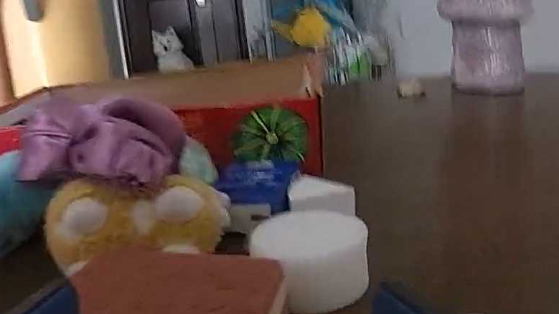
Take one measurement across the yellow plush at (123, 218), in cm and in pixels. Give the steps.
True size ≈ 9.9 cm
Edges: (44, 231), (225, 203)
Size in pixels = √((225 - 44)² + (231 - 203)²) = 183 px
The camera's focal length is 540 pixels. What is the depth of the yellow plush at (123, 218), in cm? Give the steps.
Distance = focal length · true size / size in pixels = 540 · 9.9 / 183 = 29.2 cm
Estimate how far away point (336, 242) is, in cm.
24.3
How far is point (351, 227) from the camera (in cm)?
25.4
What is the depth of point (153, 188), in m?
0.276
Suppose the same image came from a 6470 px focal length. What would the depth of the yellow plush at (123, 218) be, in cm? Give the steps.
Distance = focal length · true size / size in pixels = 6470 · 9.9 / 183 = 350.0 cm
